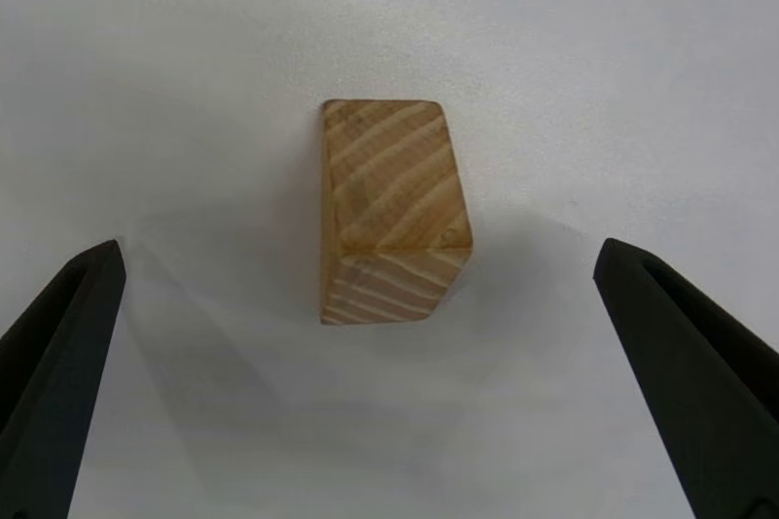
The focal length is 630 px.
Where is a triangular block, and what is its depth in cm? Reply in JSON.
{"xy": [391, 210], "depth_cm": 11.8}
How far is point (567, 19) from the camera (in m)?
0.129
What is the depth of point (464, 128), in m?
0.133
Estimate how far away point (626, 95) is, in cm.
13.6
